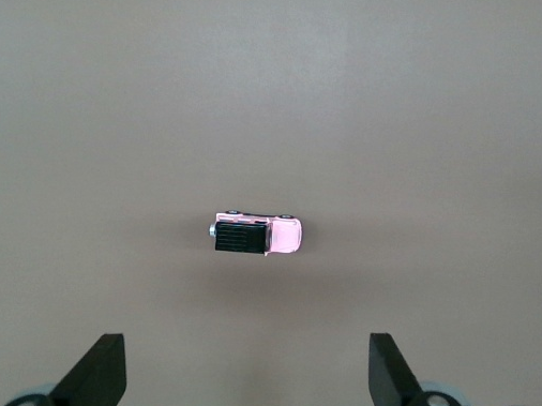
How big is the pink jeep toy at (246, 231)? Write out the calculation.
Actual size: about 13.1 cm
Opposite edges: (210, 229), (302, 236)
Size in the image = sqrt((302 - 210)^2 + (236 - 229)^2) = 92 px
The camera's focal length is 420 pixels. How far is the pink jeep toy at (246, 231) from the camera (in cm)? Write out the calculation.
Depth = focal length * actual size / size in the image = 420 * 13.1 / 92 = 59.8 cm
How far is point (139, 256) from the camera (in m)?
0.641
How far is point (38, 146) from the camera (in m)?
0.619
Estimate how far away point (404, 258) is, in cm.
62.3
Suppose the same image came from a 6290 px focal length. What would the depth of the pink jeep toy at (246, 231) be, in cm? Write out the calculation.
Depth = focal length * actual size / size in the image = 6290 * 13.1 / 92 = 895.6 cm
